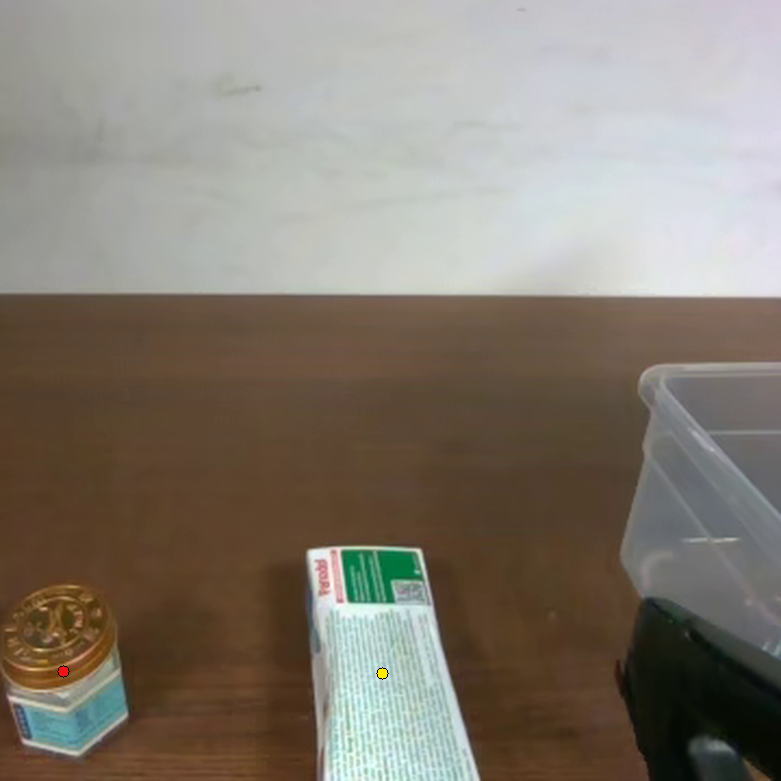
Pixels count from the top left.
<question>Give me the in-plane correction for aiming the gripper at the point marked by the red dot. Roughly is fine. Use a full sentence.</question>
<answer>In the plane normal to the approach direction, the tool must move to align with the point marked by the red dot by 76 millimeters to the left and 116 millimeters down.</answer>
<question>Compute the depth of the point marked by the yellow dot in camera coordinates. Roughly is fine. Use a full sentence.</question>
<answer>The distance from the camera to the point marked by the yellow dot is 252 millimeters.</answer>
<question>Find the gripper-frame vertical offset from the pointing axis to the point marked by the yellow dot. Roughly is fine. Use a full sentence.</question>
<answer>The end-effector-frame vertical offset from the gripper line to the point marked by the yellow dot comes out to 129 millimeters down.</answer>
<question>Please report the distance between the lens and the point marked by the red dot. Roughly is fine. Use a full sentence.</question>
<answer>The range from the camera to the point marked by the red dot is 235 millimeters.</answer>
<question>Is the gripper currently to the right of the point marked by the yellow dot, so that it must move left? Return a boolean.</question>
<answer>False</answer>
